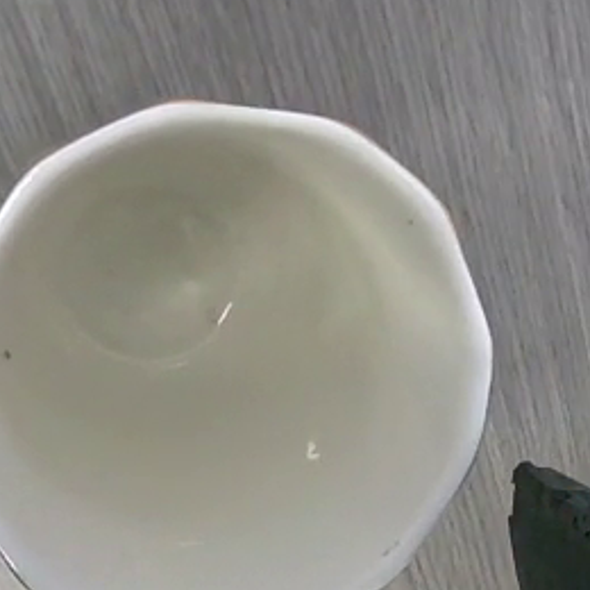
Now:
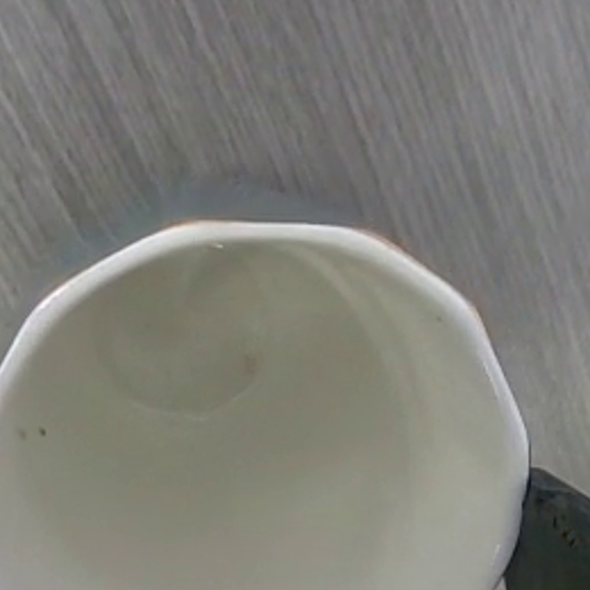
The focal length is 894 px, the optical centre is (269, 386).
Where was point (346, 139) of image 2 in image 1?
hidden
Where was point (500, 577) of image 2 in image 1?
moved
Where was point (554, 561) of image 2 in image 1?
on the gripper
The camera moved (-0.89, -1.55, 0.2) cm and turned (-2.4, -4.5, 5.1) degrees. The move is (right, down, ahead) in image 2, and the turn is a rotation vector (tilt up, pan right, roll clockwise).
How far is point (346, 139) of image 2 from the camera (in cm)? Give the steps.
Same point in image 1: hidden, so can't triangulate
Depth by eye: about 22.7 cm
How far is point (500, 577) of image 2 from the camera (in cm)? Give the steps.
Same point in image 1: it moved, so can't triangulate
Depth by eye: about 13.9 cm
